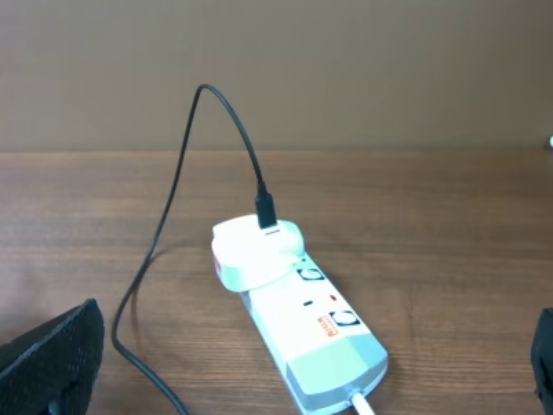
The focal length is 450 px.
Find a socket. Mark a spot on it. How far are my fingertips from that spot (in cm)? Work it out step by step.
Where the fingertips would meet: pixel (317, 329), depth: about 9.5 cm
Socket: pixel (294, 319), depth: about 31.1 cm
Forward = object depth - fingertip depth = 31.1 - 9.5 = 21.6 cm
Right of the fingertips: about -1.7 cm
Down from the fingertips: about 7.2 cm
Distance = sqrt(forward^2 + right^2 + down^2) = sqrt(21.6^2 + (-1.7)^2 + 7.2^2) = 22.8 cm
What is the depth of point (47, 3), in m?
0.570
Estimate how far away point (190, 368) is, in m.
0.306
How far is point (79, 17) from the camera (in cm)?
57.7
